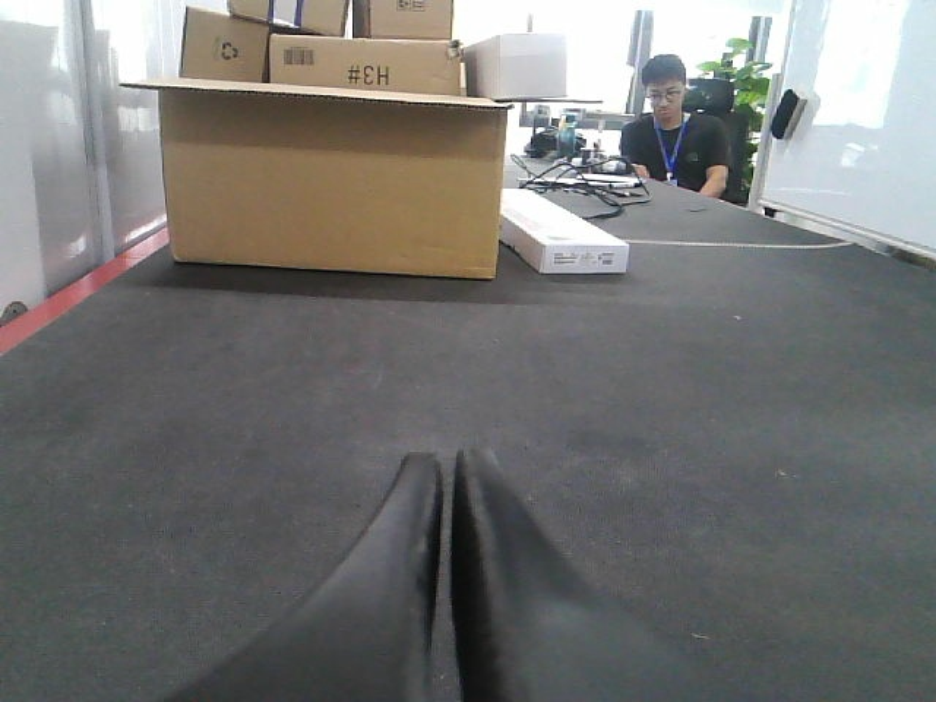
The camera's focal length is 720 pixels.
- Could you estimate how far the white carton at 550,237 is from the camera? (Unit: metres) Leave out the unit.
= 1.114
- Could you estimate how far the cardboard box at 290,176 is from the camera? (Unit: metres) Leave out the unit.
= 0.966
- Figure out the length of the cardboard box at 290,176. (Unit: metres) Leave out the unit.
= 0.449
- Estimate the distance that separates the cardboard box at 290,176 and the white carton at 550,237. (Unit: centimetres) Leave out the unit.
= 40.1
